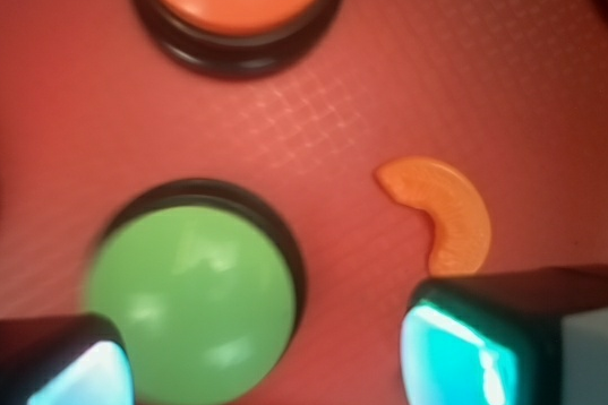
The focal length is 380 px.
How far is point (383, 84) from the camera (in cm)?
15.7
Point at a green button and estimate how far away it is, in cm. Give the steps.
Location: (193, 306)
Opposite edges: (143, 214), (248, 390)
Span in pixels = √((248 - 143)² + (390 - 214)²) = 205 px
Actual span ≈ 7.0 cm
Distance = focal length · actual span / span in pixels = 380 · 7.0 / 205 = 13.0 cm
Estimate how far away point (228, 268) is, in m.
0.12
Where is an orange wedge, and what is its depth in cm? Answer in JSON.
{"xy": [442, 208], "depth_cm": 14.9}
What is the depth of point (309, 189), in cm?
15.7
